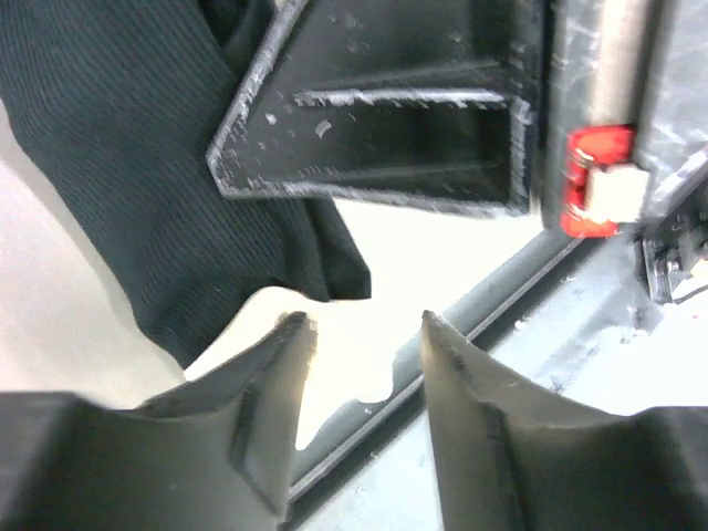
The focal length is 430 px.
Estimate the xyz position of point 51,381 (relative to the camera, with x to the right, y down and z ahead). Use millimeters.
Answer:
(-92, 34, 128)

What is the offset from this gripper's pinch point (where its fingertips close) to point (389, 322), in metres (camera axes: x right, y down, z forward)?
(0.013, 0.006, 0.048)

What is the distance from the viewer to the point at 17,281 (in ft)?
0.394

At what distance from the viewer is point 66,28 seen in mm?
105

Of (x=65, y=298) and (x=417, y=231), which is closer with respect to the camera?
(x=65, y=298)

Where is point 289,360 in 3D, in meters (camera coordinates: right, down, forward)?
(-0.017, 0.023, 0.105)

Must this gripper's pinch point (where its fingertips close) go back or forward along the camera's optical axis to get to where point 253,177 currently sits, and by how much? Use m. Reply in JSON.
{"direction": "back", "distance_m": 0.038}

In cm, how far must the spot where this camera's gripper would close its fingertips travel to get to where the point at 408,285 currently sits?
5.6

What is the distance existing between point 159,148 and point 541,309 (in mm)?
223

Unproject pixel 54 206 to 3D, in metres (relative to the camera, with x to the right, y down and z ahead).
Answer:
(-0.088, -0.017, 0.123)

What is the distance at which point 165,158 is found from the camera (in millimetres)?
122

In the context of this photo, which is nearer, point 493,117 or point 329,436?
point 493,117

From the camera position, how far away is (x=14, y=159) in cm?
11.7

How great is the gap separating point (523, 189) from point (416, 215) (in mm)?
117

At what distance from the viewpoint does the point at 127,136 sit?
11.7 centimetres

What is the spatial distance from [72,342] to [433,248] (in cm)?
14.7

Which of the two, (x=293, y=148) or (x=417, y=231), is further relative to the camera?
(x=417, y=231)

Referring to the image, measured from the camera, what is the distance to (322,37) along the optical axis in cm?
8.6

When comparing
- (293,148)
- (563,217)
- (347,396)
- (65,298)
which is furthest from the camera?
(347,396)

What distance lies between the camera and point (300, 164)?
0.105 meters

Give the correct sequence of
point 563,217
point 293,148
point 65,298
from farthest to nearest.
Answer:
point 65,298 → point 293,148 → point 563,217

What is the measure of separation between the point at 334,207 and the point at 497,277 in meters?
0.125

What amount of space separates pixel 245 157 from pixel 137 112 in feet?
0.115

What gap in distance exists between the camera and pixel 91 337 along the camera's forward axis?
132 mm

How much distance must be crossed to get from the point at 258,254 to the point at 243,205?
0.017 metres

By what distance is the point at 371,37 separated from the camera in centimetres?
8.3

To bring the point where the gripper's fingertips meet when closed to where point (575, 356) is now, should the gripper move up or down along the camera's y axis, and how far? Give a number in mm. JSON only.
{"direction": "down", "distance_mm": 40}
